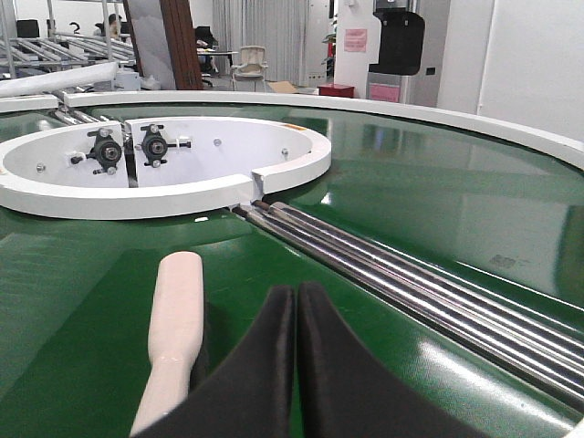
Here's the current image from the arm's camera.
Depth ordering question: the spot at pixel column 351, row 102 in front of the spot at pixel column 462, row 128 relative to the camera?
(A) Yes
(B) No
(B)
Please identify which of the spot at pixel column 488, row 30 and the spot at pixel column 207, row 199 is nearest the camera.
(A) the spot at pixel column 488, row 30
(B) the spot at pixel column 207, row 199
(B)
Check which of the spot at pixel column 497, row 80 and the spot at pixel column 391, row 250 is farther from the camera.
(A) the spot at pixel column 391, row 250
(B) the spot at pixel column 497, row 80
(B)
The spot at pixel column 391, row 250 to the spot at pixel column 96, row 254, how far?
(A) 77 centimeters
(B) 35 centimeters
(B)
